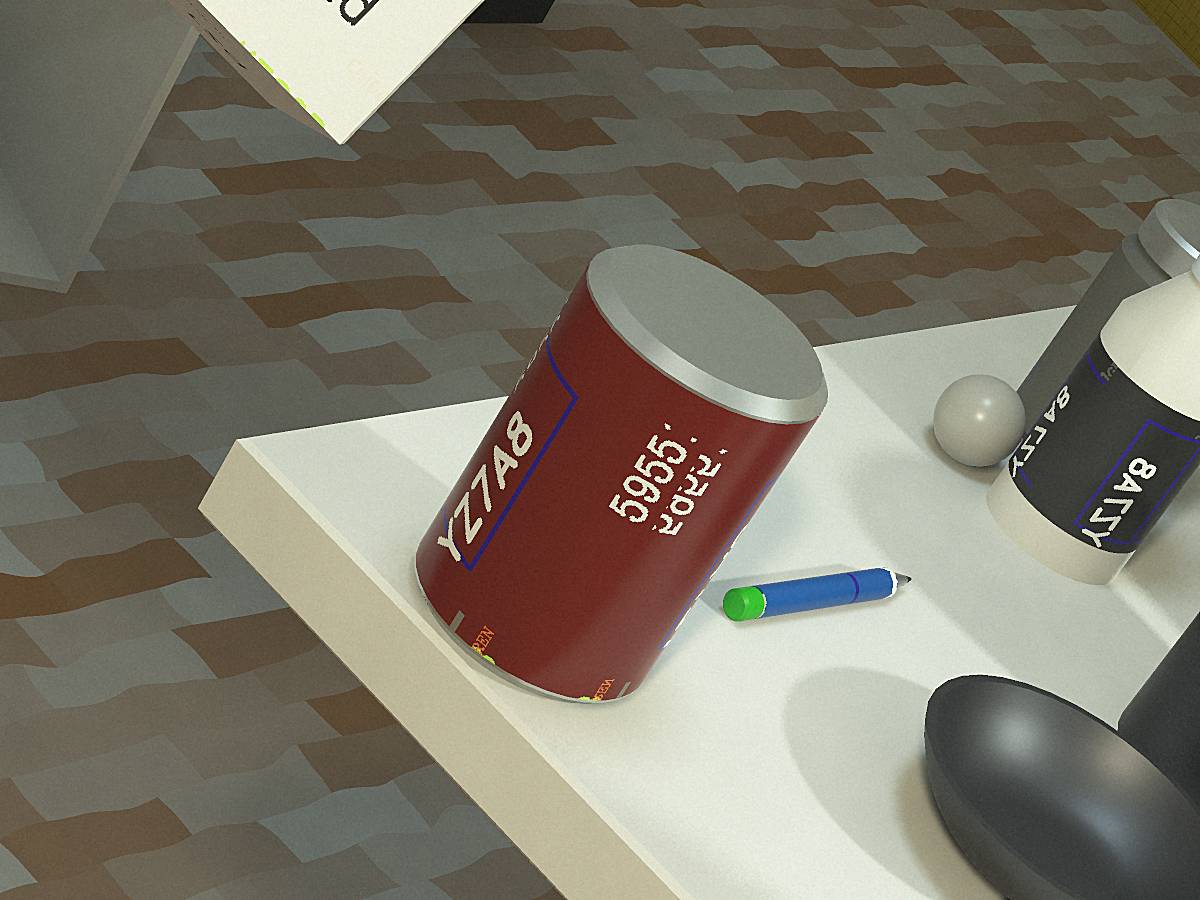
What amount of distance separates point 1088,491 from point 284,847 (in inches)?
37.12

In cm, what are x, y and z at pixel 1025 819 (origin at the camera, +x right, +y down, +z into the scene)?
(12.7, 11.0, 92.6)

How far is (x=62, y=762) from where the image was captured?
6.127ft

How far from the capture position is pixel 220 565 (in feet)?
6.965

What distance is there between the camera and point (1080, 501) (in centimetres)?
107.3

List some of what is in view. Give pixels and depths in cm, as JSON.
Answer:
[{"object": "pen", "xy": [811, 593], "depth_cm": 96.1}, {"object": "ball", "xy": [979, 420], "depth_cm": 109.8}]

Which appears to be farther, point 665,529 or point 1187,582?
point 1187,582

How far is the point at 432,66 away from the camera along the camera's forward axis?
9.835ft

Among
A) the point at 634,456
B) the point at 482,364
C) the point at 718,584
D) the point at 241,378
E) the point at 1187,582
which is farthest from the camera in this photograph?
the point at 482,364

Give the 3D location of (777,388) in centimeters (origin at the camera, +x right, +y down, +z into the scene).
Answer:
(4.7, -1.6, 81.6)

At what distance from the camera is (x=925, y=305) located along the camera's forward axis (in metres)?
3.144

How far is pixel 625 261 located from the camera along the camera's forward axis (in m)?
0.832

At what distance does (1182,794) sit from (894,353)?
0.910 ft

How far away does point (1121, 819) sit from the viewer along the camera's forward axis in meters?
0.940

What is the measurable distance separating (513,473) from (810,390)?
0.082 meters

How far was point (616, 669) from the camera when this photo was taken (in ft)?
2.791

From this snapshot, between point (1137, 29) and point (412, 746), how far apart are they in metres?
2.585

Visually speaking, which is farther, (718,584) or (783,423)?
(718,584)
